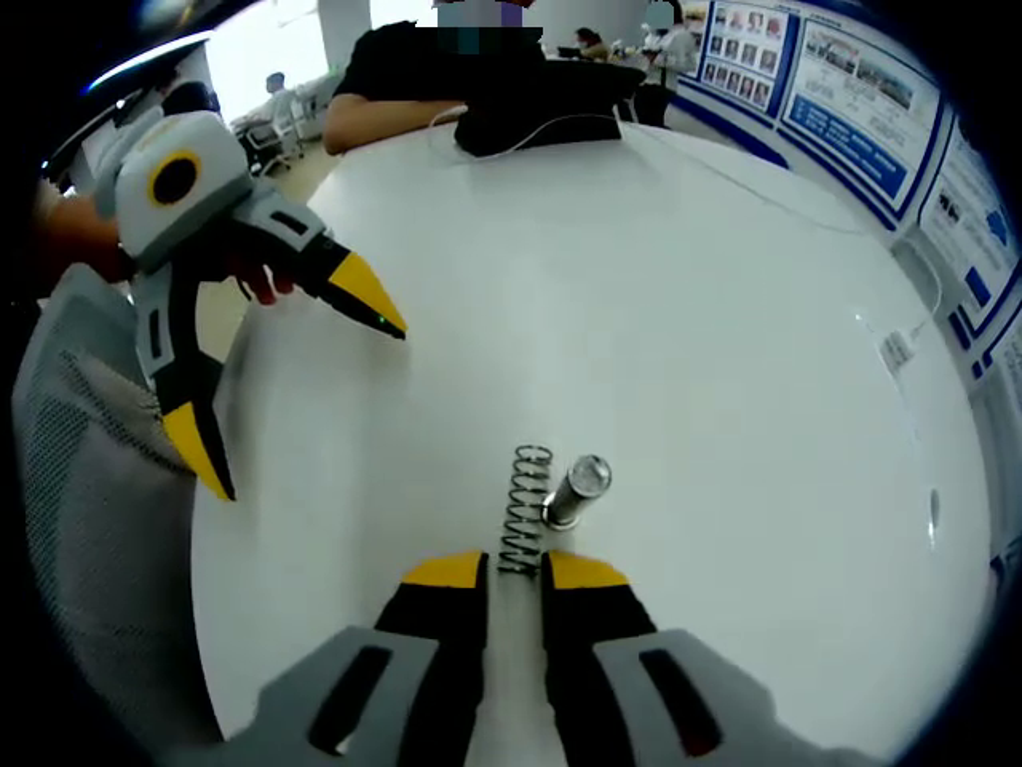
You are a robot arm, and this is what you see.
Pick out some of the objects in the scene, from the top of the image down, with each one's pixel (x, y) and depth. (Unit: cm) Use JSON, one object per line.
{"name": "silver metal cylinder", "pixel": [588, 478], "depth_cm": 8.1}
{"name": "metal coil spring", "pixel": [519, 553], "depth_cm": 12.3}

